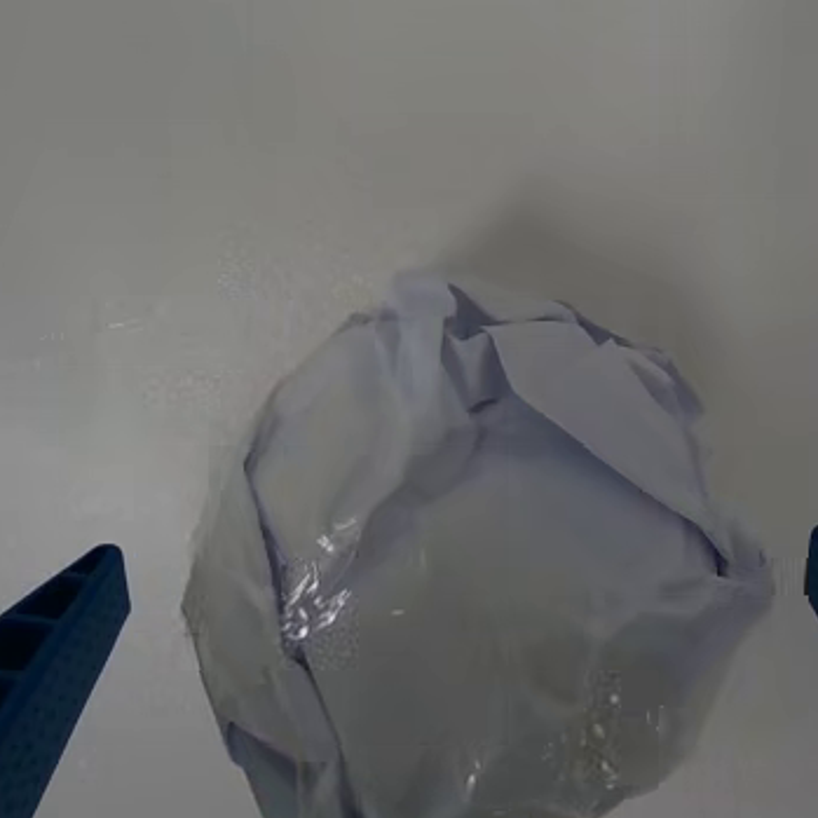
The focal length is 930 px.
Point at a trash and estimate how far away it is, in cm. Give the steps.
Position in the image: (484, 601)
Opposite edges: (316, 350), (600, 817)
Apparent size = √((600 − 316)² + (817 − 350)²) = 547 px
Physical size ≈ 6.7 cm
Distance from the camera = focal length × physical size / apparent size = 930 × 6.7 / 547 = 11.4 cm
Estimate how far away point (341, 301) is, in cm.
16.4
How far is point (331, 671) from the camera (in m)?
0.10
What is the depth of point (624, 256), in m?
0.16
